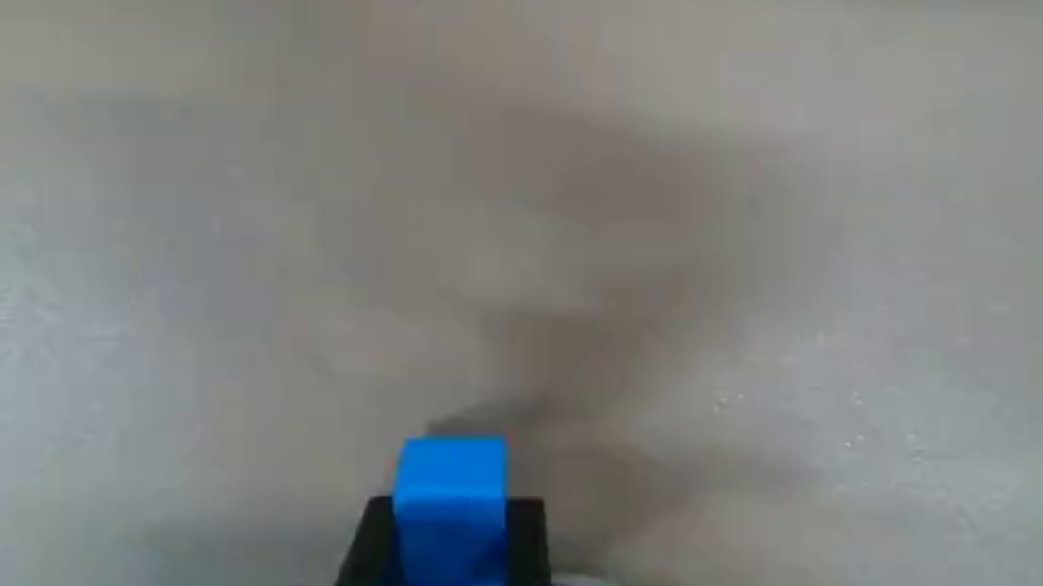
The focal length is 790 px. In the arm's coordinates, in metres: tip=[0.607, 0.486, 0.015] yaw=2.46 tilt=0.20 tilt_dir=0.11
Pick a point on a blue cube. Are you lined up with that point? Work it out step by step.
Blue cube: pixel (452, 501)
Spot straight below the gripper: (461, 531)
Offset right in the picture ≈ 0.003 m
Offset up in the picture ≈ 0.018 m
Picture right, in the arm's axes = (cos(yaw), sin(yaw)) = (cos(2.46), sin(2.46)) = (-0.777, 0.630)
Picture up, in the arm's axes = (-sin(yaw), cos(yaw)) = (-0.630, -0.777)
Move = offset right × picture right + offset up × picture up = 0.003 × (-0.777, 0.630) + 0.018 × (-0.630, -0.777) = (-0.014, -0.012) m
Goal = tip + move = (0.607, 0.486) + (-0.014, -0.012) = (0.593, 0.474) m
Distance to move = √((-0.014)² + (-0.012)²) = 0.018 m
Lined up (within 0.02 m)? 0.018 < 0.02, so yes
